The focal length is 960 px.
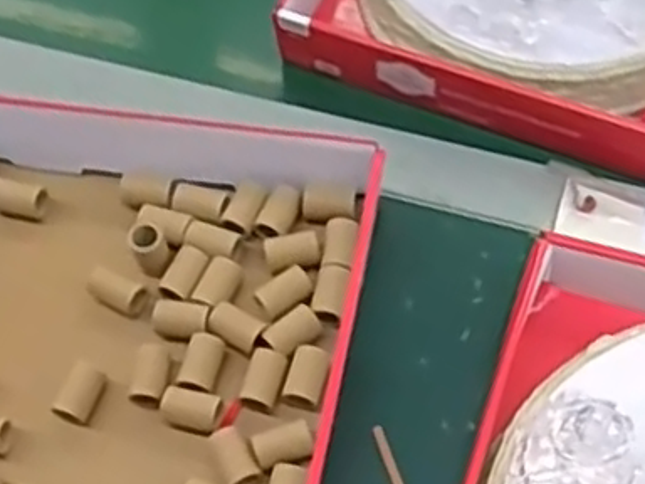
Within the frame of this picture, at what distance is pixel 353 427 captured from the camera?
43.6cm

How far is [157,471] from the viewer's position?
419 mm

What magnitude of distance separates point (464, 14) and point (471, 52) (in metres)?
0.020

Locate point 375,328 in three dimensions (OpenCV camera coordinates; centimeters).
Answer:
(2.6, 4.2, 46.3)

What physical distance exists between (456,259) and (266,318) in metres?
0.100

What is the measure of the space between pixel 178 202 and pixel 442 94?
0.498 ft

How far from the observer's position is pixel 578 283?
45.6cm

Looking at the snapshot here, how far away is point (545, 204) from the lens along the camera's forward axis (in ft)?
1.624

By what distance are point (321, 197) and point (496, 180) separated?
9.2 centimetres

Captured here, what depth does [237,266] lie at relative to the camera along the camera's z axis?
0.474m

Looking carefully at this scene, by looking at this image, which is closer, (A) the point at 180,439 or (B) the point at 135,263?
(A) the point at 180,439

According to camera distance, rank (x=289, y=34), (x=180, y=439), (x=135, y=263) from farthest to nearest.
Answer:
(x=289, y=34)
(x=135, y=263)
(x=180, y=439)

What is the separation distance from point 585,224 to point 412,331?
0.107 metres

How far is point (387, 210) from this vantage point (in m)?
0.490

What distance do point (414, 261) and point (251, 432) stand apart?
0.121 m

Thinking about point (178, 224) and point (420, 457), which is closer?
point (420, 457)

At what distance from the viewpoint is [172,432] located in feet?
1.403

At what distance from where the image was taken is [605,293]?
0.455m

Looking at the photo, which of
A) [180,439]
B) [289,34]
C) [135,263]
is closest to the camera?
[180,439]

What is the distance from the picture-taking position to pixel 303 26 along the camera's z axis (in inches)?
20.89

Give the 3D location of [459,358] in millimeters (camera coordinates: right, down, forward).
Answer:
(65, 55, 453)

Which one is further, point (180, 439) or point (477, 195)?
point (477, 195)

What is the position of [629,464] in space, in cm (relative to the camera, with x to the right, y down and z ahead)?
(12.4, 8.9, 37.7)
